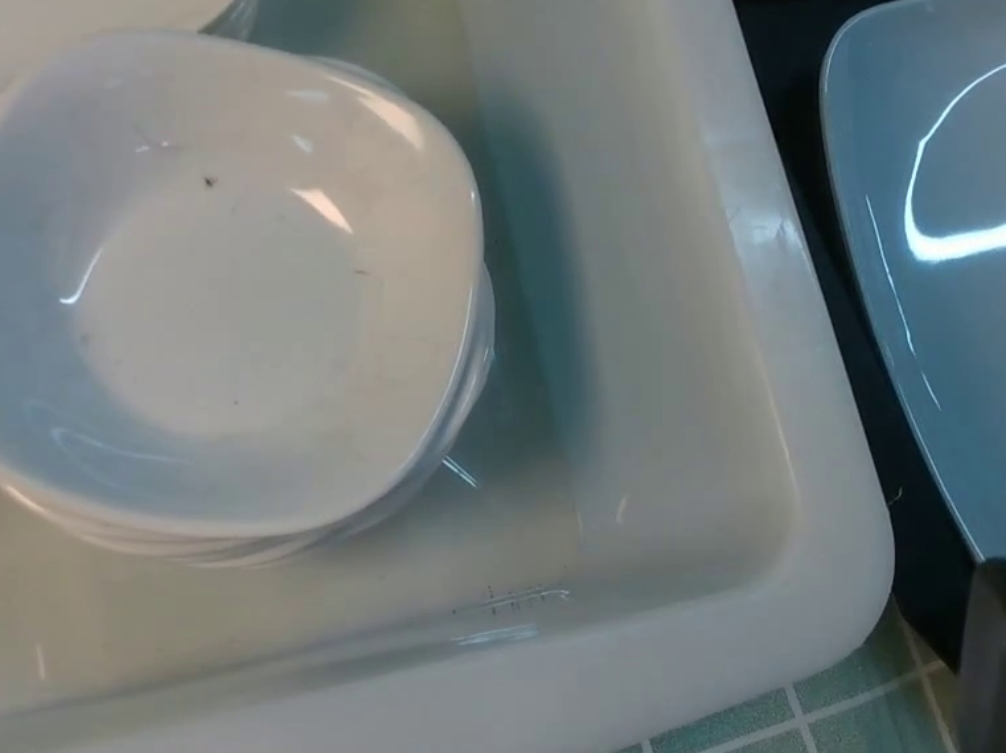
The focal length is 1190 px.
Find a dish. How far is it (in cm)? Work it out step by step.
Position in the image: (196, 313)
Endpoints: (144, 533), (265, 50)
Span in pixels = √((265 − 144)² + (533 − 50)²) = 498 px
Actual span ≈ 12.3 cm
Depth = focal length × actual span / span in pixels = 1190 × 12.3 / 498 = 29.4 cm
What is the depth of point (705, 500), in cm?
27.9
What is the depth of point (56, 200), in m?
0.294
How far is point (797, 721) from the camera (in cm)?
36.7
